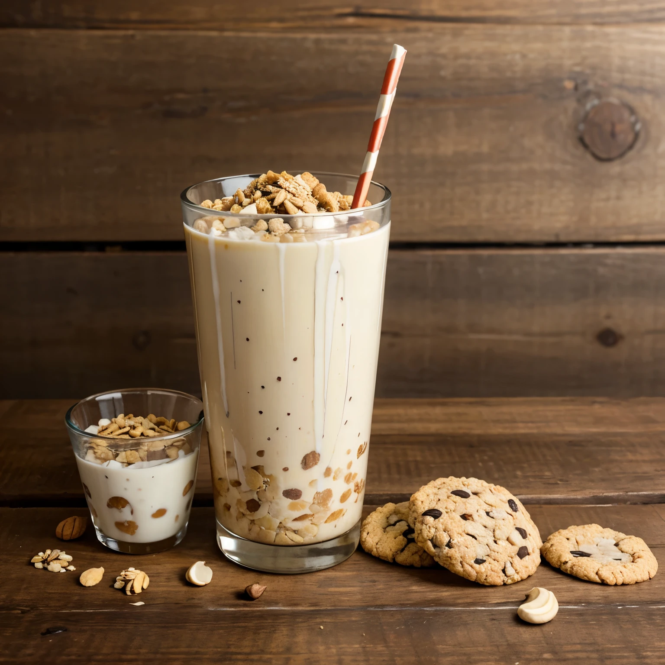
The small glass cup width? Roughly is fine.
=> It measures about 5 cm.
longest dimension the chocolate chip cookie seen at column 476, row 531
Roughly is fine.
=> 6 cm, roughly.
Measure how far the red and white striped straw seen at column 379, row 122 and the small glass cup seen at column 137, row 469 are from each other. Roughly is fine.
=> It comes to 17 cm.
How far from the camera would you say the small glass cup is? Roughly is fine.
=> Maybe 46 cm.
